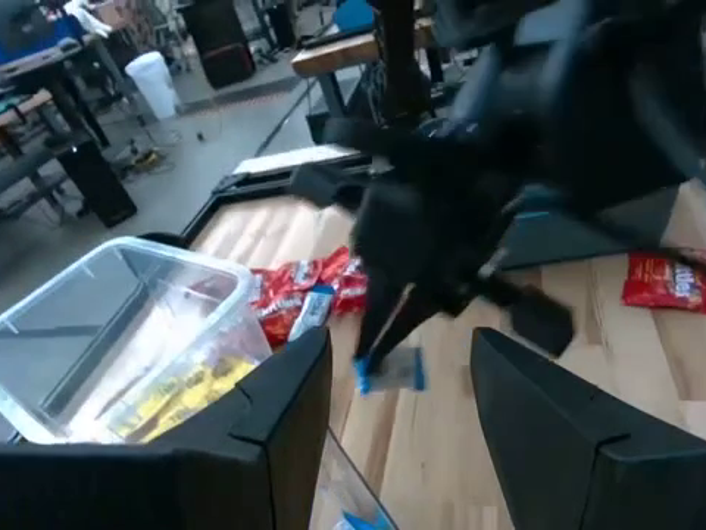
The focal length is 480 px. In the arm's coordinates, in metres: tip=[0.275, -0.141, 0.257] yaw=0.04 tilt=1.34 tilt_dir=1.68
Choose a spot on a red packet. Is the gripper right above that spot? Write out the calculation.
Red packet: at (665, 284)
Where the gripper would land: below the image
Offset right in the image: about 0.208 m
Offset up in the image: about 0.272 m
Image right, in the arm's axes = (cos(yaw), sin(yaw)) = (cos(0.04), sin(0.04)) = (0.999, 0.040)
Image up, in the arm's axes = (-sin(yaw), cos(yaw)) = (-0.040, 0.999)
Move = offset right * image right + offset up * image up = 0.208 * (0.999, 0.040) + 0.272 * (-0.040, 0.999) = (0.197, 0.280) m
New position = tip + move = (0.275, -0.141) + (0.197, 0.280) = (0.472, 0.139) m
Length of the move = sqrt(0.197^2 + 0.280^2) = 0.342 m
Lined up (within 0.02 m)? 0.342 >= 0.02, so no
